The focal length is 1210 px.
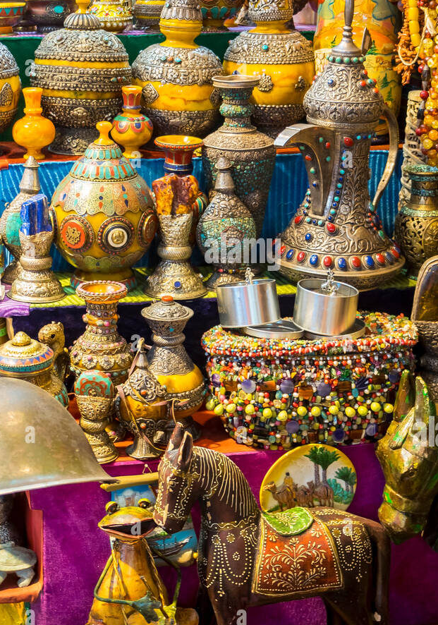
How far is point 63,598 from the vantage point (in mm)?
3464

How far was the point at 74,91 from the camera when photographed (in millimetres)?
3880

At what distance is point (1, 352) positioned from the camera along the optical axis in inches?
133

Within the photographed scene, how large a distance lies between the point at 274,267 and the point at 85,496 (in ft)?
3.45

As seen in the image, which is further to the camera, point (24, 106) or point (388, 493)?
point (24, 106)

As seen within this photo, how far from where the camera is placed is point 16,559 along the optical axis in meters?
3.58

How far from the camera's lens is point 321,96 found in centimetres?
372

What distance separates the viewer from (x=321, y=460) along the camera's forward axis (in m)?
3.61

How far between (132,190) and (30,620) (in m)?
1.32

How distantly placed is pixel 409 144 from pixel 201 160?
0.72m

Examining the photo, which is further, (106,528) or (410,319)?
(410,319)

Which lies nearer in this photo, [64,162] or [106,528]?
[106,528]

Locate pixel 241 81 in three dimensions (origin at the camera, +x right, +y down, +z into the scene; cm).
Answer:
(7, -73, 380)

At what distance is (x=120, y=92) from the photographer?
13.0 feet

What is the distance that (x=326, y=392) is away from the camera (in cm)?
352

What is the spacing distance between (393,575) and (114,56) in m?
1.86

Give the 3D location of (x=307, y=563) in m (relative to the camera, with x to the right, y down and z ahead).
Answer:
(0.24, 0.68, 3.26)

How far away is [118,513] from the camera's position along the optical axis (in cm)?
324

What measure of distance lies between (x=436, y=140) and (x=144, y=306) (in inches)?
43.8

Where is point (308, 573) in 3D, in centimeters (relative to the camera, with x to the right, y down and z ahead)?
(24, 70, 326)

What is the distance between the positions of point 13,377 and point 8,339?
0.37 meters
